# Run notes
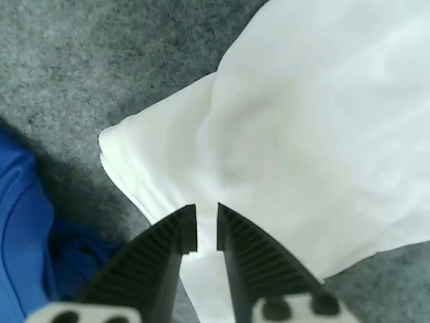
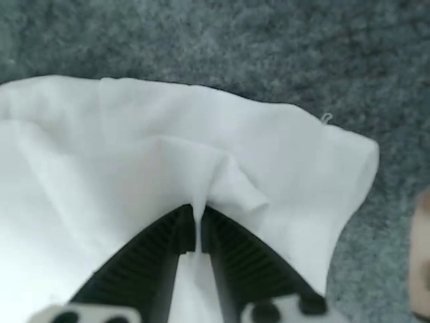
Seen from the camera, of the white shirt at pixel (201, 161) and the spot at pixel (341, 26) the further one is the white shirt at pixel (201, 161).
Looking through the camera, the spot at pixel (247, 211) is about 145 mm away.
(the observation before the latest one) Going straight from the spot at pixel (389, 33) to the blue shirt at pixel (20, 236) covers 194 mm.
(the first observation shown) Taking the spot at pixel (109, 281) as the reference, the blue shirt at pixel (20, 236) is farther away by 49 mm.
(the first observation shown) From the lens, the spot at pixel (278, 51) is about 148 mm away.
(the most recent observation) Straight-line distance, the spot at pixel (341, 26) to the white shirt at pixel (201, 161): 75 mm.
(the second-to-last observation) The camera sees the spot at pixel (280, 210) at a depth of 174 mm.
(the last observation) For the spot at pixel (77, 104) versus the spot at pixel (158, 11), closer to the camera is the spot at pixel (158, 11).
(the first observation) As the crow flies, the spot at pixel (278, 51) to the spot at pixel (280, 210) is 85 mm.
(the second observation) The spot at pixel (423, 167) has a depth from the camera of 109 mm.
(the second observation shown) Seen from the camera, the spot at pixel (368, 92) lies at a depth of 106 mm.
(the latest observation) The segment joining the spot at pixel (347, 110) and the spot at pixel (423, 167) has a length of 35 mm.
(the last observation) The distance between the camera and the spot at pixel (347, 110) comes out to 108 mm.
